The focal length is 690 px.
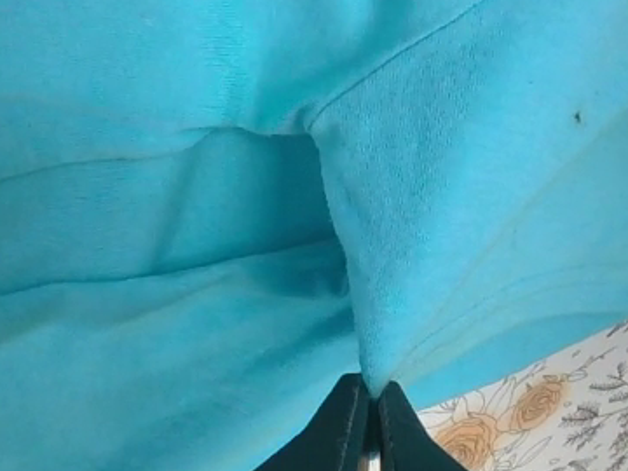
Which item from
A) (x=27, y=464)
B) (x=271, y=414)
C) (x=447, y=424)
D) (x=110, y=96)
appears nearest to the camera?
(x=110, y=96)

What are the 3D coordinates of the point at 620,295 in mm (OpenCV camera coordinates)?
(115, 22, 246)

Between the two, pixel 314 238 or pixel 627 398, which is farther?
pixel 627 398

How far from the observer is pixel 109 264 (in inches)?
6.43

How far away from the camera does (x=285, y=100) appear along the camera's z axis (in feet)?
0.506

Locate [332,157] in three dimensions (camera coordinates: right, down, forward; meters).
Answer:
(0.004, -0.016, 0.150)

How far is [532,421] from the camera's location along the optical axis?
28.2cm

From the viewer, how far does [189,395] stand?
0.189 m

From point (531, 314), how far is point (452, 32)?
0.111m

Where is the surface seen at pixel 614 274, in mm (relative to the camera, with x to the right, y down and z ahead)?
(108, 14, 237)

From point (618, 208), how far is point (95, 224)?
160mm

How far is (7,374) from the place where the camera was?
0.535 feet

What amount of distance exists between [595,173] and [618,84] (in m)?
0.035

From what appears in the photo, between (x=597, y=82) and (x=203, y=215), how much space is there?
0.104 metres

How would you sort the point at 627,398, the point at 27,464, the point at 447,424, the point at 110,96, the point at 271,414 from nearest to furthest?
the point at 110,96
the point at 27,464
the point at 271,414
the point at 447,424
the point at 627,398

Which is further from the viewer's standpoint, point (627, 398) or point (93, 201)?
point (627, 398)

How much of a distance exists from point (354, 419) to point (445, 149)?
65 millimetres

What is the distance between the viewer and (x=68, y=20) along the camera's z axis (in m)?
0.136

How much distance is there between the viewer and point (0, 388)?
16.5 cm

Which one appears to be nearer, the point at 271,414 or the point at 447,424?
the point at 271,414

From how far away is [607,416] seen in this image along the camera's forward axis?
0.309m

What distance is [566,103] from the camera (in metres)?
0.164

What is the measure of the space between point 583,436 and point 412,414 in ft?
0.767
